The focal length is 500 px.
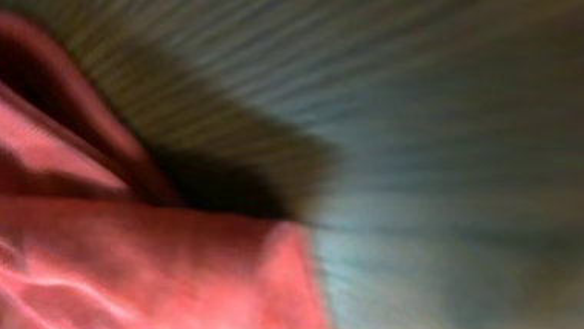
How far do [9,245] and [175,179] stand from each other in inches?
1.69

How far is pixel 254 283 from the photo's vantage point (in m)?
0.106

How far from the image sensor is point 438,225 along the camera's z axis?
0.093m

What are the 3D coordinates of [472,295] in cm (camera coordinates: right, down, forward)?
(3.5, 2.6, 9.9)

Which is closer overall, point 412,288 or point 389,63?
point 389,63

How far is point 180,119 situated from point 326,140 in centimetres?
3.3

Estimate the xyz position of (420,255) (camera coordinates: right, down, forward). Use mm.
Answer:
(25, 18, 99)

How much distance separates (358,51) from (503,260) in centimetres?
4.6

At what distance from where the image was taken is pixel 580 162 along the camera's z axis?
0.076 m

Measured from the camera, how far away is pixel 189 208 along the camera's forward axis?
12.2 cm

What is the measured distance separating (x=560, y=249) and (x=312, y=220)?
4.6 cm

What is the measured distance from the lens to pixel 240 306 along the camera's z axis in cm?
10.8

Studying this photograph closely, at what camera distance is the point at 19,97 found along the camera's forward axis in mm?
109

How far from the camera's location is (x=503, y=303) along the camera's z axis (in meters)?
0.097

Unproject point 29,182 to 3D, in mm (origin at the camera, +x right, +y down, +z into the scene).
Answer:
(-66, 4, 120)

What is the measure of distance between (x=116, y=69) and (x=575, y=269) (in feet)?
0.314

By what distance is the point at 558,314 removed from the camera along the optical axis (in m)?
0.093

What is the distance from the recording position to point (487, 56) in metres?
0.073

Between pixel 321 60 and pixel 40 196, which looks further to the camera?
pixel 40 196

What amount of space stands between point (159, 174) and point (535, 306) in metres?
0.084
